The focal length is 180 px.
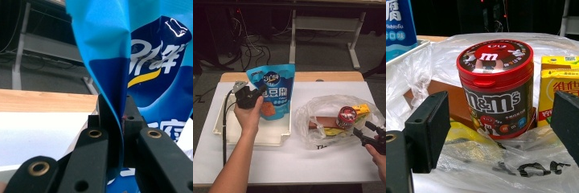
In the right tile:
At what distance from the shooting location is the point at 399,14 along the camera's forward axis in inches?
12.12

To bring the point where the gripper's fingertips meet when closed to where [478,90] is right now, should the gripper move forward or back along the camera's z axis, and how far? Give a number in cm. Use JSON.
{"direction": "forward", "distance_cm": 2.3}

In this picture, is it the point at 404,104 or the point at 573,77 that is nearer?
the point at 573,77

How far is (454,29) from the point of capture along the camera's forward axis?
60.12 inches

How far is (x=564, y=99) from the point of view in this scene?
0.294 ft

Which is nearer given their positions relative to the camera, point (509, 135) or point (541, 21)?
point (509, 135)

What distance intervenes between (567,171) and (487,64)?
0.113 m

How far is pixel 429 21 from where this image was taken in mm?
1586

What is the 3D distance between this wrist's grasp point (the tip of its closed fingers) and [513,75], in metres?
0.029

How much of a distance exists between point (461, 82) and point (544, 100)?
0.262 feet

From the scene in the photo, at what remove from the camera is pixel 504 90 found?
0.436 ft

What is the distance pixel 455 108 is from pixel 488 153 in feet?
0.246

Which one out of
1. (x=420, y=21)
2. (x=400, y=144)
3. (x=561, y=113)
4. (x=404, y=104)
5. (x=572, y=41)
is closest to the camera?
(x=400, y=144)

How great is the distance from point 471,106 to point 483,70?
0.041 metres

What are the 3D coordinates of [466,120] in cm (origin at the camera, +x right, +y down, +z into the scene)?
(-1.8, 2.8, 19.8)

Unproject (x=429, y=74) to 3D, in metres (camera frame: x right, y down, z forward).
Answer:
(-0.074, -0.031, 0.246)

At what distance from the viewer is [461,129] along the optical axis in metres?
0.185

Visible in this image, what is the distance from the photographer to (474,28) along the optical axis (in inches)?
63.31

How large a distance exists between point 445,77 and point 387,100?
0.294ft

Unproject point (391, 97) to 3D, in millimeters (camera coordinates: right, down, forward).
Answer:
(-124, 1, 240)

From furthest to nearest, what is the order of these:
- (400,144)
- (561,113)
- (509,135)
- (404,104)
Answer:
(404,104), (509,135), (561,113), (400,144)

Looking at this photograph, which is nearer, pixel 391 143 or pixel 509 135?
pixel 391 143

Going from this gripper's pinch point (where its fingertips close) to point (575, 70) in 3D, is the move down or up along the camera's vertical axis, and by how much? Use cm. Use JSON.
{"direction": "up", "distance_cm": 2.9}

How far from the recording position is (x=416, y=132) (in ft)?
0.230

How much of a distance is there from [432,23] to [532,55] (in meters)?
1.657

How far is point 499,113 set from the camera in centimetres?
14.7

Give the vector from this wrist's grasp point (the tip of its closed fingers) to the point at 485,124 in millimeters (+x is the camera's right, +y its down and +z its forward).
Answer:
(-8, 20, 49)
